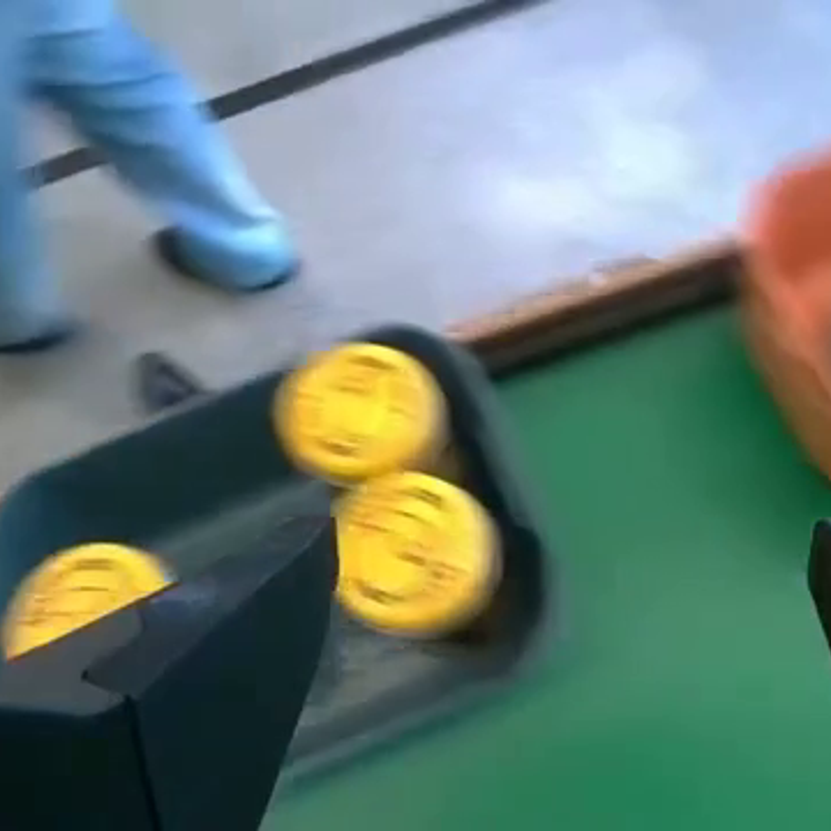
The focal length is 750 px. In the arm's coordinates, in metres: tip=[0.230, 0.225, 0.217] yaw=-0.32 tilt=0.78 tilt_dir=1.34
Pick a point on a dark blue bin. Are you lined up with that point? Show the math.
Dark blue bin: pixel (63, 499)
Going straight down, the gripper lands at: (557, 694)
Offset right in the image ≈ -0.198 m
Offset up in the image ≈ 0.068 m
Image right, in the arm's axes = (cos(yaw), sin(yaw)) = (cos(-0.32), sin(-0.32)) = (0.949, -0.315)
Image up, in the arm's axes = (-sin(yaw), cos(yaw)) = (0.315, 0.949)
Move = offset right × image right + offset up × image up = -0.198 × (0.949, -0.315) + 0.068 × (0.315, 0.949) = (-0.166, 0.127) m
Goal = tip + move = (0.230, 0.225) + (-0.166, 0.127) = (0.064, 0.352) m
Distance to move = √((-0.166)² + 0.127²) = 0.209 m
Lined up (within 0.02 m)? 0.209 ≥ 0.02, so no
